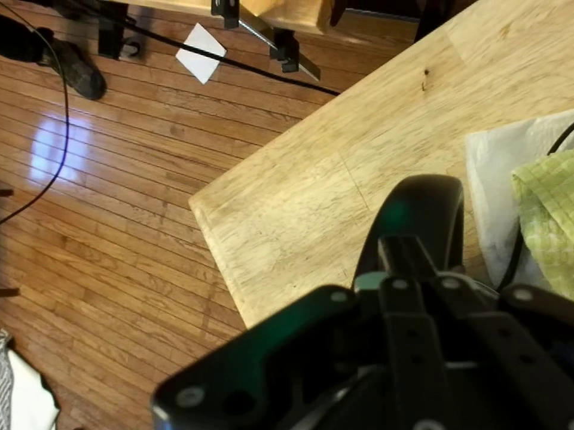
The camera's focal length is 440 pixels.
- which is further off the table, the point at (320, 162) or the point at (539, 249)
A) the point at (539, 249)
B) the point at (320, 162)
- A
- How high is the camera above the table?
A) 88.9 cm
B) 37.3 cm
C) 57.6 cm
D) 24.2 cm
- B
